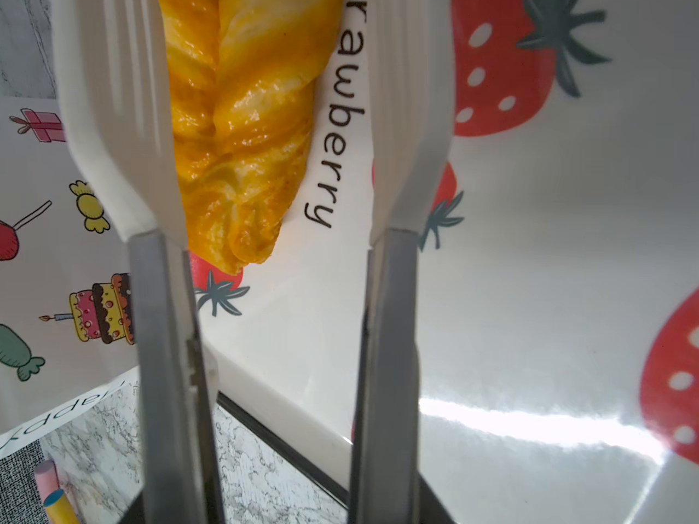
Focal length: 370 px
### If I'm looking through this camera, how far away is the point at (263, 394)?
22.1 cm

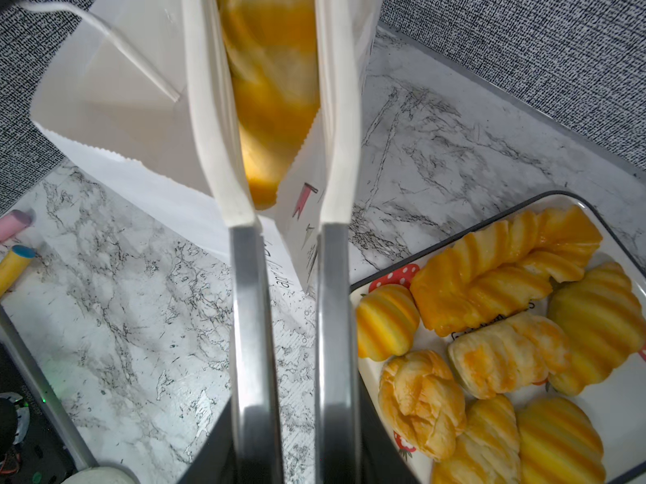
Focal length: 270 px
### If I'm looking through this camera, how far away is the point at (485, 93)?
43.6 cm

